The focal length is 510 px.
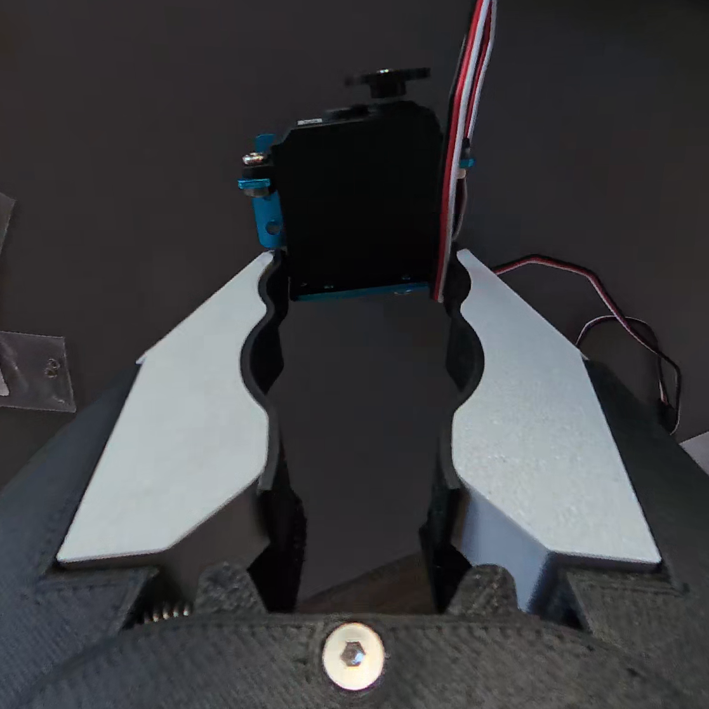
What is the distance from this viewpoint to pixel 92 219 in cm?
20.3

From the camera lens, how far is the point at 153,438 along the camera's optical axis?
0.081 m

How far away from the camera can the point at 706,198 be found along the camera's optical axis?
6.53 inches

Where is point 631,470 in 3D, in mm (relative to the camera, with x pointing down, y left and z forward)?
(16, -40, 74)

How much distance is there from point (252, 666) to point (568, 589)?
0.036 meters

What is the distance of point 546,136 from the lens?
0.164 metres

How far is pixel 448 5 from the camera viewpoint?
0.490ft

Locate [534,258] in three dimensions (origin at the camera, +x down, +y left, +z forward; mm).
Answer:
(-37, -67, 184)

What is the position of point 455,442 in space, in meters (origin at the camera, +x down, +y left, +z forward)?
(0.013, -0.015, 0.079)

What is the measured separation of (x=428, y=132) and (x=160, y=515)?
94 mm

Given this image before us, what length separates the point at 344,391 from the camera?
225 millimetres

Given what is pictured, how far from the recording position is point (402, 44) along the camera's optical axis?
15.7 cm

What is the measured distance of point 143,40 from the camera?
16.7 cm

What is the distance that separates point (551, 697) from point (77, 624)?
50 mm

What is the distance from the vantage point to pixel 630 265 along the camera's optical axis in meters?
0.181
